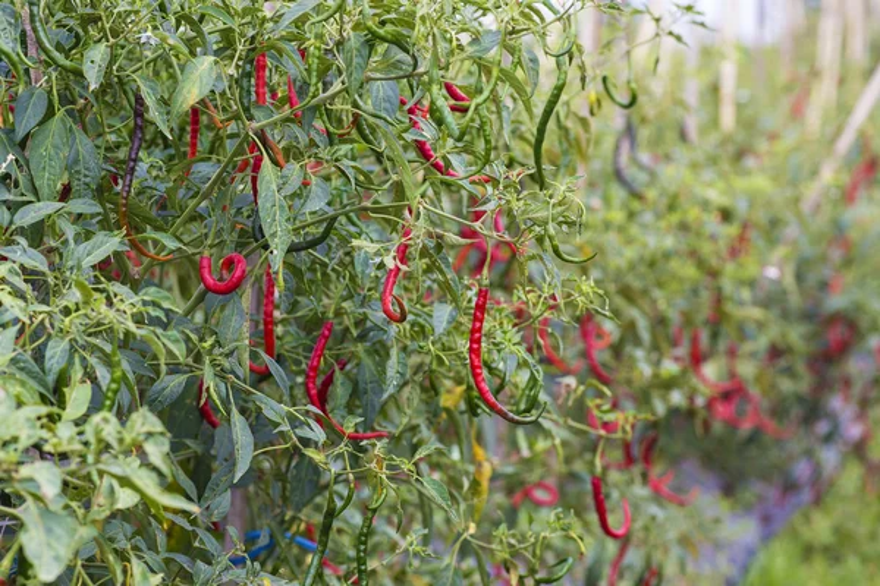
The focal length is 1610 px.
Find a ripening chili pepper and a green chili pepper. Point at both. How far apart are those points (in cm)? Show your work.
Ripening chili pepper: pixel (131, 179), depth ≈ 131.4 cm
Green chili pepper: pixel (549, 115), depth ≈ 129.1 cm
Offset in the image plane ≈ 34.4 cm
Depth offset = 131.4 − 129.1 = 2.3 cm
Total distance = √(offset in the image plane² + depth offset²) = √(34.4² + 2.3²) = 34.5 cm
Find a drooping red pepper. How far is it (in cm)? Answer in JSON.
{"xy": [478, 364], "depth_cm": 134.7}
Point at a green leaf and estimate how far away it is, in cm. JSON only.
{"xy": [273, 216], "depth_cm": 124.8}
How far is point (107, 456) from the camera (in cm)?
110.0
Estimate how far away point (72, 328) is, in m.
1.171
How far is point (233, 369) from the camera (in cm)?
133.2
